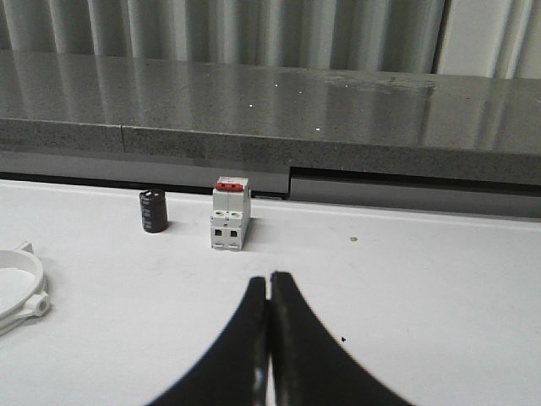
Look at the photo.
Prompt: Is more or less of the black cylinder near (153,198) found on the photo's right half than on its left half?
A: more
B: less
Response: B: less

Prompt: If the camera panned left, would the black cylinder near (153,198)'s distance from the centre of the view grow?
A: no
B: yes
Response: A: no

